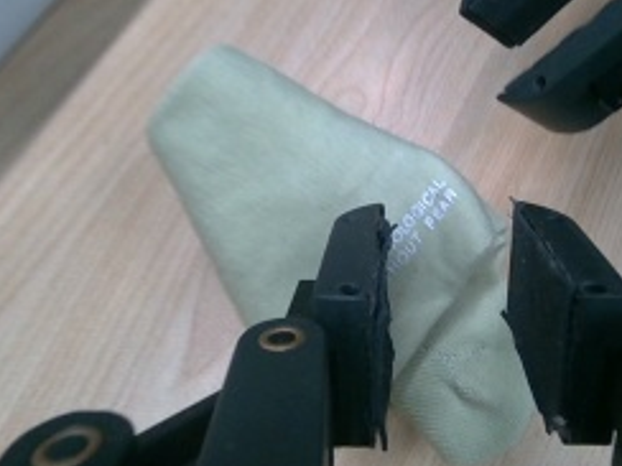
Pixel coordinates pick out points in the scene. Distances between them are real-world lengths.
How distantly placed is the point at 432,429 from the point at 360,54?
0.12m

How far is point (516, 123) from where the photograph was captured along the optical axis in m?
0.17

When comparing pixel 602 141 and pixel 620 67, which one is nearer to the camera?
pixel 620 67

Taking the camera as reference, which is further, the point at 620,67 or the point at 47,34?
the point at 47,34

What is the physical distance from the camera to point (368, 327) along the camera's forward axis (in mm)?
75

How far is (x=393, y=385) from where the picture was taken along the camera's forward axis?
0.419 feet

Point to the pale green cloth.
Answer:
(325,207)

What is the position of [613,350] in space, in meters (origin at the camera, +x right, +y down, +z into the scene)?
(0.041, 0.016, 0.070)

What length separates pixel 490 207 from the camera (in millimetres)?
163

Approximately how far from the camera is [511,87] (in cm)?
12.6

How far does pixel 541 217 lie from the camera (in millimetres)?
92

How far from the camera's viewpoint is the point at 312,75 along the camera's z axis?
7.17 inches

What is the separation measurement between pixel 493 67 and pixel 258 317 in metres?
0.12

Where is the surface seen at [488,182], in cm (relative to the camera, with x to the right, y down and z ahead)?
(5.5, -1.6, 16.6)

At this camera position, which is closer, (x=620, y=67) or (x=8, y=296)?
(x=620, y=67)

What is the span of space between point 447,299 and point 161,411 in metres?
0.08

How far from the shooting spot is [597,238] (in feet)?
0.52

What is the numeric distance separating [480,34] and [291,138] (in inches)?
3.86
